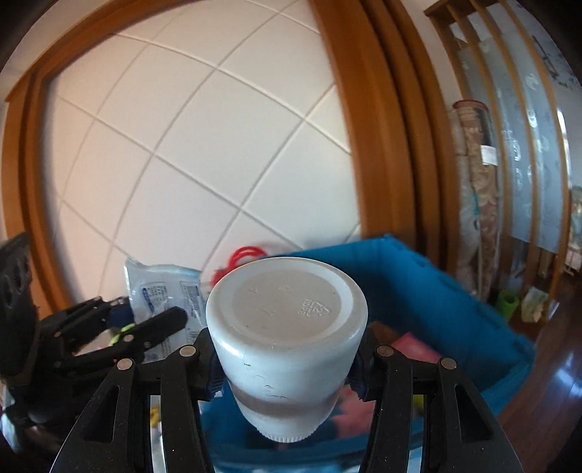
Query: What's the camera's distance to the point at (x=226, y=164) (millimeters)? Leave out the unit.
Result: 759
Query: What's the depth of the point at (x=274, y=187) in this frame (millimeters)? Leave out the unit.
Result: 806
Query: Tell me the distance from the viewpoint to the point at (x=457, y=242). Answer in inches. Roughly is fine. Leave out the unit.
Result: 32
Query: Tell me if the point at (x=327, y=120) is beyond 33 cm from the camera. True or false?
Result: true
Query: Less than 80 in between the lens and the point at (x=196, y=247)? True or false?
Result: true
